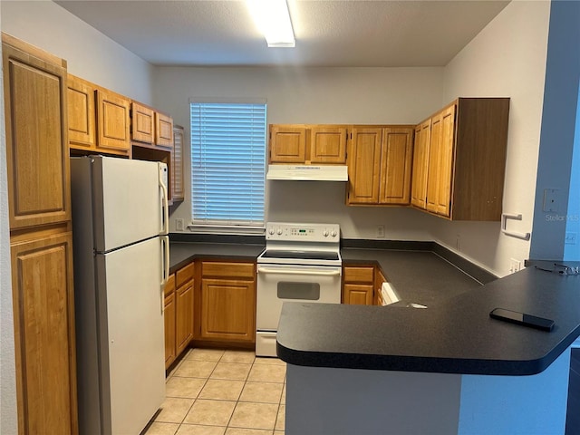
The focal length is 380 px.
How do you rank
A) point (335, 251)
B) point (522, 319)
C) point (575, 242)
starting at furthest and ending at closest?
point (335, 251)
point (575, 242)
point (522, 319)

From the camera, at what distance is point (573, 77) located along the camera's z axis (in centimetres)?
180

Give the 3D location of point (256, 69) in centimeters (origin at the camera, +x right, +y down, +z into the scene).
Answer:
(-33, -145, 369)

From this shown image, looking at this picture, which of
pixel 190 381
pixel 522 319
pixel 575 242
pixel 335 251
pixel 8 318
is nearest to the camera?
pixel 522 319

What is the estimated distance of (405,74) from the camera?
3578mm

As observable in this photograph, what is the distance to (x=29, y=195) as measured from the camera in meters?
1.47

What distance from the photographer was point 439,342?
3.35 feet

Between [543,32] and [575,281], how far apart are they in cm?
120

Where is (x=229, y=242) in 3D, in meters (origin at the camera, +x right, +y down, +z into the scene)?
(-0.62, 0.26, 3.86)

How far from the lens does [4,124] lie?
4.40 feet

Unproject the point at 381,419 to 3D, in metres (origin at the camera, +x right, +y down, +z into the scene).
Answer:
(0.25, 0.56, 1.04)

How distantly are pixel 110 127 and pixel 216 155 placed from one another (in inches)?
57.8

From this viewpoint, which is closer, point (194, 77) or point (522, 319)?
point (522, 319)

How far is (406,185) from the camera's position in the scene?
3.36m

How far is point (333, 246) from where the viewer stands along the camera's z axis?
144 inches

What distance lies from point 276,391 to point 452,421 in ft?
6.52

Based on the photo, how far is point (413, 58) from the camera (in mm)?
3285

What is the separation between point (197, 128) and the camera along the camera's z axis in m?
3.81

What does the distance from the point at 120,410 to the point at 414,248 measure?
2820 millimetres

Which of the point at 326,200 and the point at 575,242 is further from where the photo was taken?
the point at 326,200

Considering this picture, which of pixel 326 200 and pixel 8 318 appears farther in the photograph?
pixel 326 200

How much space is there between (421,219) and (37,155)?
320cm

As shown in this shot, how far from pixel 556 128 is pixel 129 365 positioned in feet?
8.31
